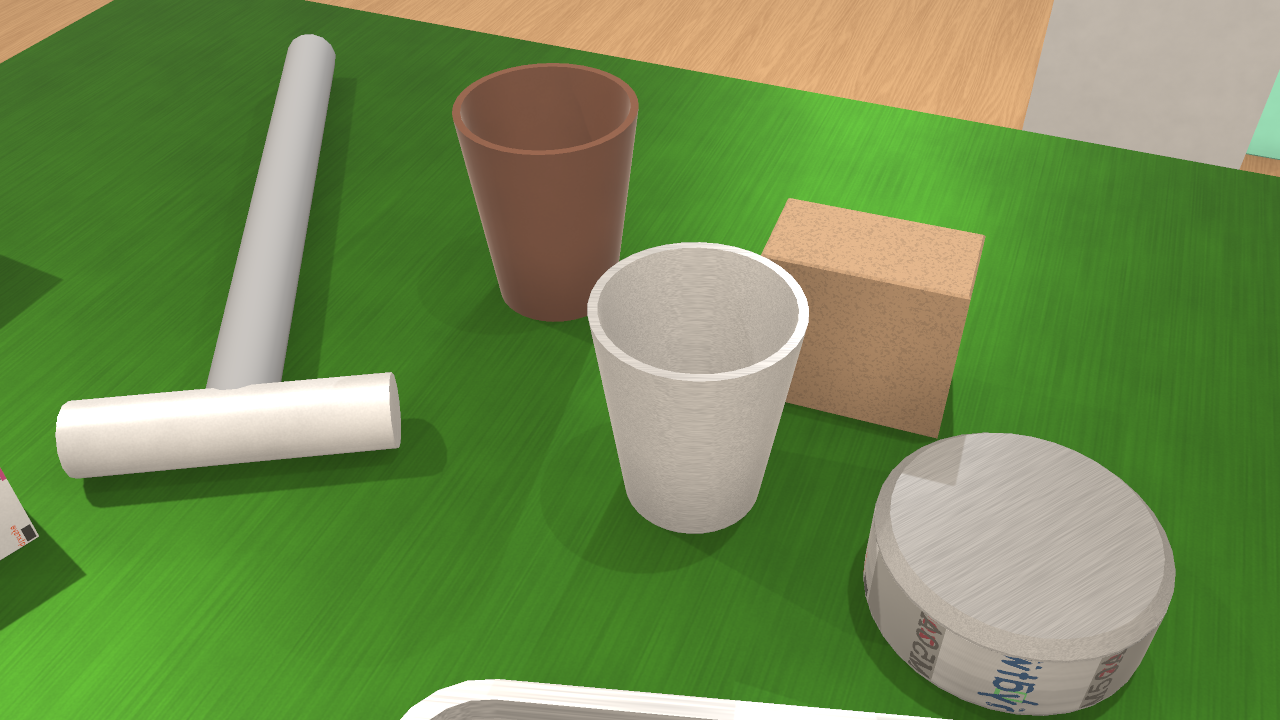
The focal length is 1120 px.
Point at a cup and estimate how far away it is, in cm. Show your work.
Position in the image: (549, 193)
Edges: (479, 211), (630, 169)
Span in pixels = sqrt((630 - 479)**2 + (211 - 169)**2) = 157 px
Physical span ~ 5.9 cm
Depth = focal length * physical span / span in pixels = 1120 * 5.9 / 157 = 42.1 cm
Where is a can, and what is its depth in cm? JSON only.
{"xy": [1016, 572], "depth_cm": 31.2}
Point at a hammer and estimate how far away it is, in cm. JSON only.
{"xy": [249, 335], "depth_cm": 40.7}
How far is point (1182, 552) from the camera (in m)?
0.36
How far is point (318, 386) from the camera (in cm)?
38.5
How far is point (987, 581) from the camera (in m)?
0.31
